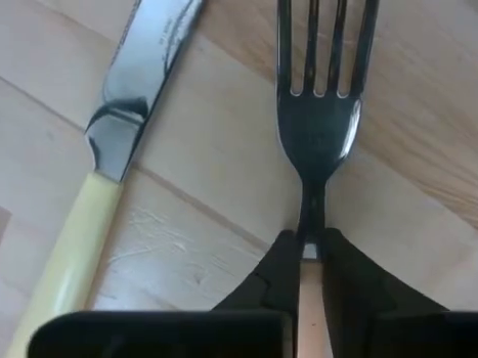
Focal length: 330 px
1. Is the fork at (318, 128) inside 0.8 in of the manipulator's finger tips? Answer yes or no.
No
